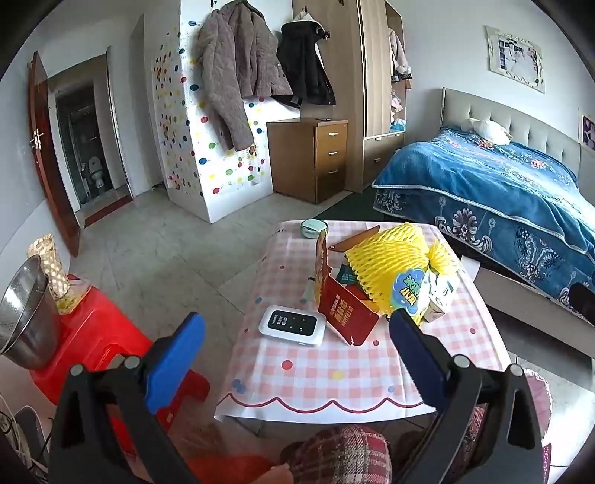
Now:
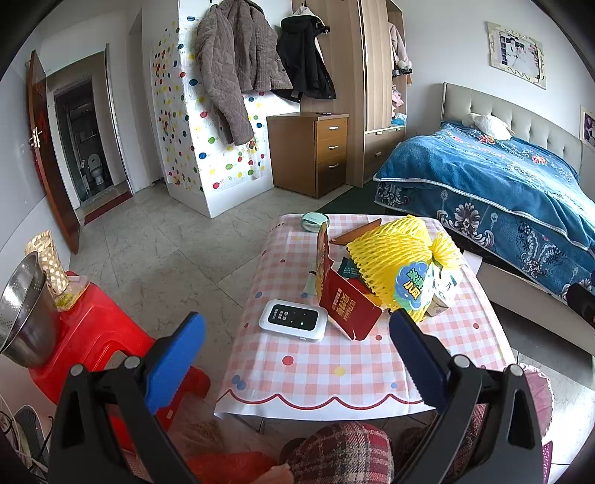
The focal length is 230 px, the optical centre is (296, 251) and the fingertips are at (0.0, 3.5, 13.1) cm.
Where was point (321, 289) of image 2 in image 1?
[320, 295]
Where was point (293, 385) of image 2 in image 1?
[293, 389]
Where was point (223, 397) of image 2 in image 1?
[223, 400]
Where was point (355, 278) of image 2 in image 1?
[353, 285]
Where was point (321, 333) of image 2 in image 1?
[319, 338]
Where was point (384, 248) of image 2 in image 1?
[382, 255]
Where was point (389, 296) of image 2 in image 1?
[386, 302]
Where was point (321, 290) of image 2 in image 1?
[320, 296]
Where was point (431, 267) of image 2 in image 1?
[428, 274]
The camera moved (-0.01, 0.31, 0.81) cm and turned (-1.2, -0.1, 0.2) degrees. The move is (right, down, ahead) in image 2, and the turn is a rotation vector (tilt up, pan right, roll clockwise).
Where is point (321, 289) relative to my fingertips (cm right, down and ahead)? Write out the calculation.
Match in image 1: (320, 295)
Lens distortion: small
Without the rotation = (320, 295) rotated by (1.2, 0.1, -0.2) degrees = (320, 290)
Disparity in x = 320 - 321 = -1 px, too small to triangulate
Estimated depth ≈ 34.0 cm
Right of the camera = (x - centre x) × depth / focal length = (321 - 296) × 34.0 / 230 = 3.7 cm
Down from the camera = (y - centre y) × depth / focal length = (289 - 251) × 34.0 / 230 = 5.6 cm
From the fingertips = (right, down, depth) - fingertips = (3.7, 5.6, 34.0) - (0.0, 3.5, 13.1) = (3.7, 2.1, 20.9) cm
Would closing now pinch that exact spot? no
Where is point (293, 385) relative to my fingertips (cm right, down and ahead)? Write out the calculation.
Match in image 1: (293, 389)
Lens distortion: too large to triangulate
Estimated depth ≈ 25.6 cm
Right of the camera ≈ -0.3 cm
Down from the camera ≈ 17.1 cm
From the fingertips = (right, down, depth) - fingertips = (-0.3, 17.1, 25.6) - (0.0, 3.5, 13.1) = (-0.3, 13.6, 12.5) cm
Would closing now pinch that exact spot? no
